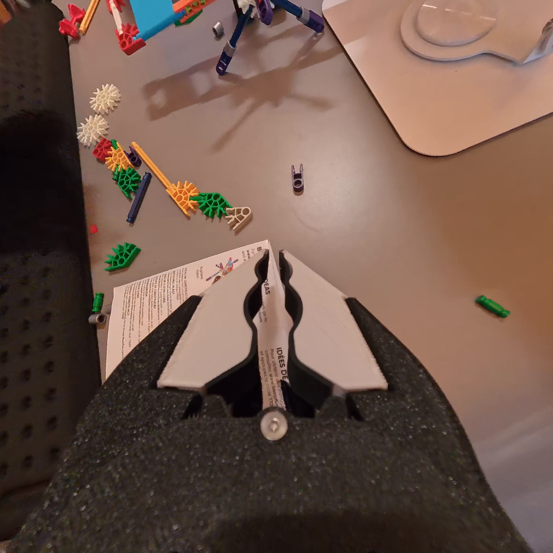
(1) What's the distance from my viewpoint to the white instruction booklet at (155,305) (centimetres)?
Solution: About 18.9 centimeters
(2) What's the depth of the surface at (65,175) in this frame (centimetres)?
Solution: About 24.7 centimeters
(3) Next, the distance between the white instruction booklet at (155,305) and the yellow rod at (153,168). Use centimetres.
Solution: About 14.3 centimeters
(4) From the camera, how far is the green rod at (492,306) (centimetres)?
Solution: About 15.0 centimeters
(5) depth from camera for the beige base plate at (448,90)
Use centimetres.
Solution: About 19.1 centimeters
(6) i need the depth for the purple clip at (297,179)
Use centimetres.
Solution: About 19.9 centimeters
